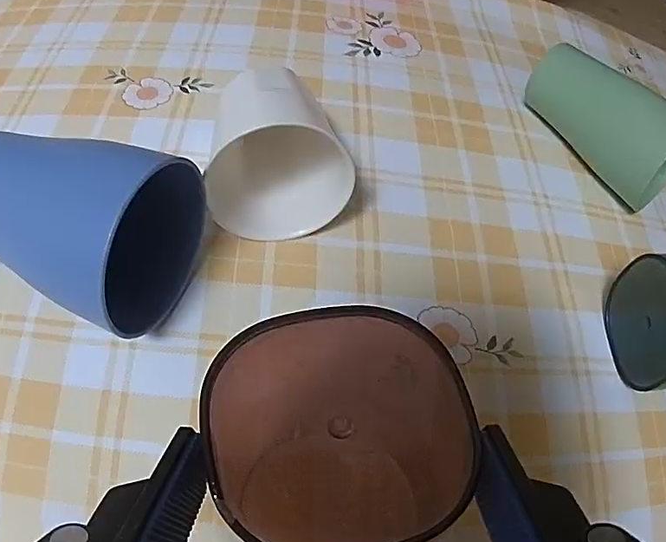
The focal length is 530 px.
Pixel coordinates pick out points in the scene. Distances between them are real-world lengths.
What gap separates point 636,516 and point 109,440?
0.231m

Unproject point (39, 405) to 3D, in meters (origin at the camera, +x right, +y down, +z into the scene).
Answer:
(-0.118, 0.052, 0.186)

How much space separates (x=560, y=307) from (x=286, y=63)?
0.711 feet

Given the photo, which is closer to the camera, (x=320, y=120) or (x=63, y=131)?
(x=320, y=120)

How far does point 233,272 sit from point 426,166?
0.124 m

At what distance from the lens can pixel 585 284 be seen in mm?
261

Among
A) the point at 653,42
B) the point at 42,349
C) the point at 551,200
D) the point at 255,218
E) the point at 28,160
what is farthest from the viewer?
the point at 653,42

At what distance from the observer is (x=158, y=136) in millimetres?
270

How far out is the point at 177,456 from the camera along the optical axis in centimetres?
10.0

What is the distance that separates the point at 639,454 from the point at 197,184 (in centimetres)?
23.4

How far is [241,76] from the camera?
0.780 feet

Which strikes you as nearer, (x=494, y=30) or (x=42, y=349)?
(x=42, y=349)

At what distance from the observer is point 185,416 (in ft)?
0.639

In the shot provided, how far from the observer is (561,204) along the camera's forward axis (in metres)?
0.290

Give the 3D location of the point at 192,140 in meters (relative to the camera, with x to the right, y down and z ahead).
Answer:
(-0.074, -0.070, 0.271)

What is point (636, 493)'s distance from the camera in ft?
0.665

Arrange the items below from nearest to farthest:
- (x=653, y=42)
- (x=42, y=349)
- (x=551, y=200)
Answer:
(x=42, y=349) → (x=551, y=200) → (x=653, y=42)

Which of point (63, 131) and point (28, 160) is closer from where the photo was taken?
point (28, 160)

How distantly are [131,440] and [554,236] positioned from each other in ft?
0.766

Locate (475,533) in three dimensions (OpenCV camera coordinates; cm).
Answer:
(5.6, 10.3, 18.6)

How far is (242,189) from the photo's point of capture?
0.225 metres

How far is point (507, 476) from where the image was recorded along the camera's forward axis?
93 mm

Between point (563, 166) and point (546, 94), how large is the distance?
0.154 feet
